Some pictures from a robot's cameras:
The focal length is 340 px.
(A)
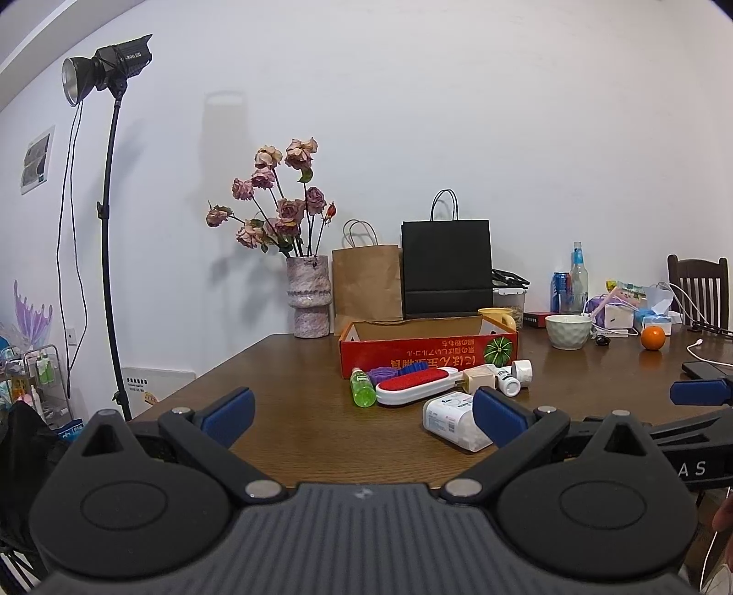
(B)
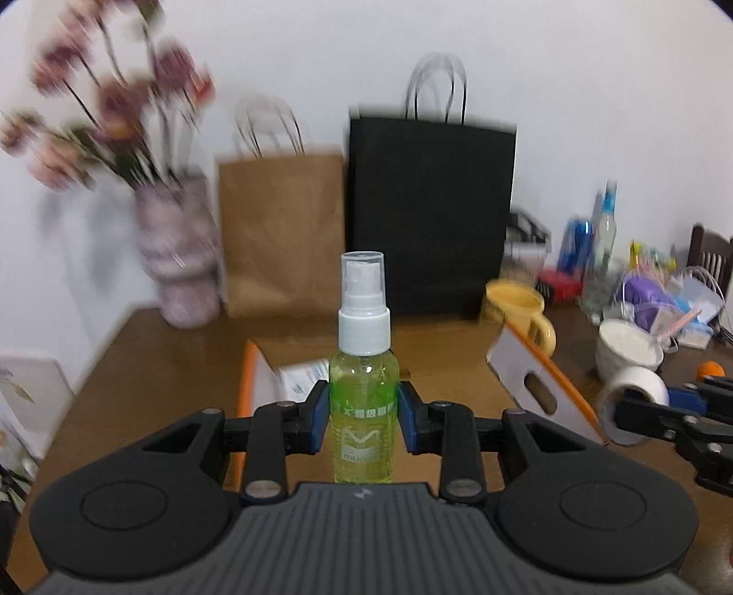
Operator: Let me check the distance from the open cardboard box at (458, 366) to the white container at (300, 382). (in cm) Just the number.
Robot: 22.2
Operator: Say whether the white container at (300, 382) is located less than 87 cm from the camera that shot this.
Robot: yes
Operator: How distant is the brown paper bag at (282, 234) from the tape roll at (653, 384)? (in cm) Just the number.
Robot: 50.9
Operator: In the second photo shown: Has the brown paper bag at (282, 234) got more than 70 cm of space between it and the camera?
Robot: no
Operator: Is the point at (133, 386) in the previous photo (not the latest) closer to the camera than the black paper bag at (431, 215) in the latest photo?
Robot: no
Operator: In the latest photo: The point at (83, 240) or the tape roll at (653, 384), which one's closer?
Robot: tape roll at (653, 384)
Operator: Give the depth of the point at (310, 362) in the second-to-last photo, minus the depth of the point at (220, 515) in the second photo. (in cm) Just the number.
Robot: 69.5
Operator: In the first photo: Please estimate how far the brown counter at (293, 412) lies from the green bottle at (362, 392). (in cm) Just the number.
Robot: 10.4
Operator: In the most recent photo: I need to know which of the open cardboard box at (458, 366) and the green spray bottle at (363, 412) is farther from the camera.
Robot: open cardboard box
